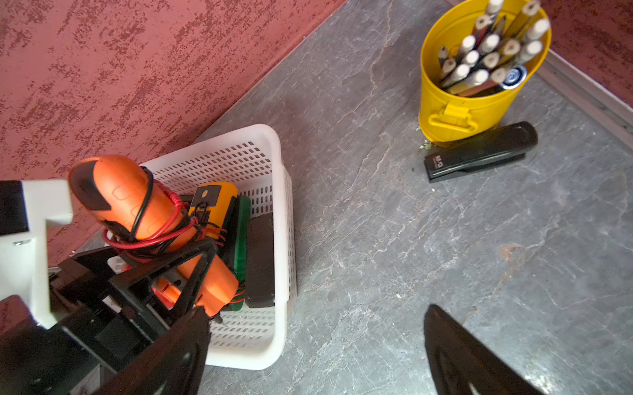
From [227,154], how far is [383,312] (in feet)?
0.987

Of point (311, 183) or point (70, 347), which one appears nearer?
point (70, 347)

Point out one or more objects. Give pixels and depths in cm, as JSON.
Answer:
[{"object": "white perforated basket", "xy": [284, 205], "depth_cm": 25.2}, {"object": "orange multimeter", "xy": [136, 197], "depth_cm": 17.0}, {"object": "yellow pencil cup", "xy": [472, 102], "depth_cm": 19.0}]

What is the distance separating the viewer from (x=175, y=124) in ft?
1.586

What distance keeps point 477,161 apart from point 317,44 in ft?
1.081

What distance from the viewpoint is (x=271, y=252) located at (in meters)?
0.308

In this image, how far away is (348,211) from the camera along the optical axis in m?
0.329

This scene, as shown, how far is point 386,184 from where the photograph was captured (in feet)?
1.032

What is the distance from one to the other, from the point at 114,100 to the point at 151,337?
1.350ft

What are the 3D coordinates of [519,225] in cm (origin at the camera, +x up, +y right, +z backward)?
(-3.3, 23.1, -24.7)

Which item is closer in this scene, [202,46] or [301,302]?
[301,302]

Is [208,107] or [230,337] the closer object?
[230,337]

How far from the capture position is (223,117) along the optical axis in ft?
1.574

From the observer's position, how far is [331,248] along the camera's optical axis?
1.079 ft

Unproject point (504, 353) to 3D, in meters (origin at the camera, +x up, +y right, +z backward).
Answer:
(-0.157, 0.201, -0.232)

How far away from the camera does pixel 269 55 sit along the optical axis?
45.4 cm

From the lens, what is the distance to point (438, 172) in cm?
26.2

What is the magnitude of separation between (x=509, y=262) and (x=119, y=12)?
57.8 centimetres
